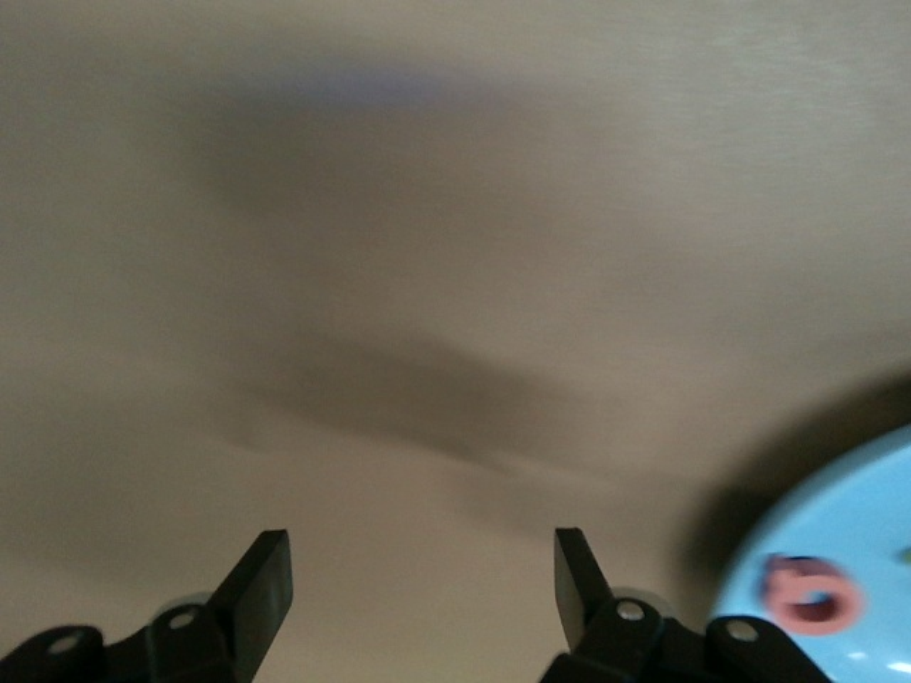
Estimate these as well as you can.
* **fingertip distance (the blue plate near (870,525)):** 0.16 m
